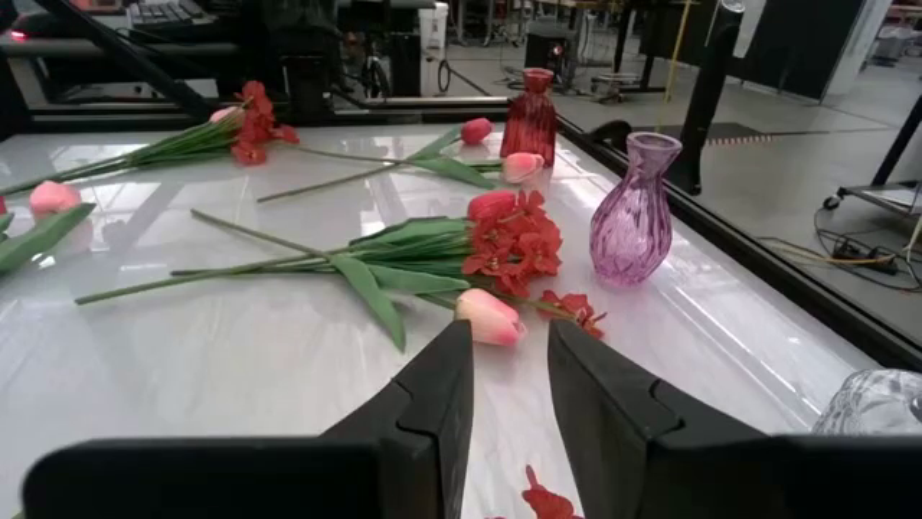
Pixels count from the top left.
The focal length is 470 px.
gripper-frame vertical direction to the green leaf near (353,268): down
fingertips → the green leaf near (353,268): 23.4 cm
